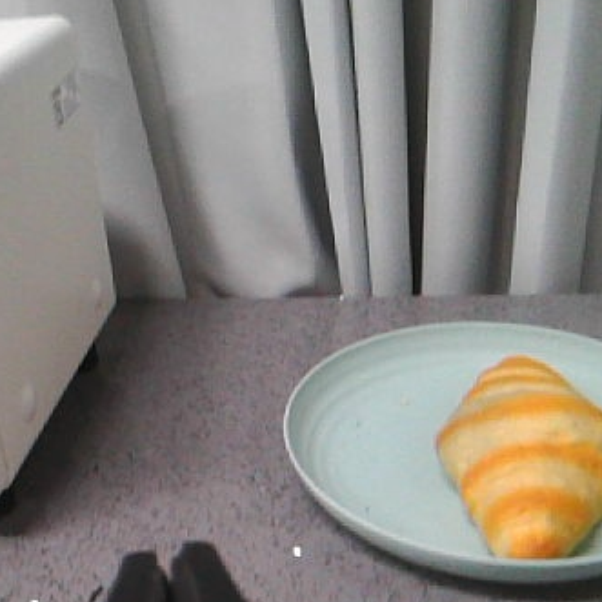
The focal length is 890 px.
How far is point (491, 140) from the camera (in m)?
0.556
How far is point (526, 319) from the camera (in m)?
0.562
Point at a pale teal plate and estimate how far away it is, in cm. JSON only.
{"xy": [368, 410], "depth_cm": 48.7}
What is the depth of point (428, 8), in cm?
53.2
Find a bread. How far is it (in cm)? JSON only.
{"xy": [541, 462], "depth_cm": 37.3}
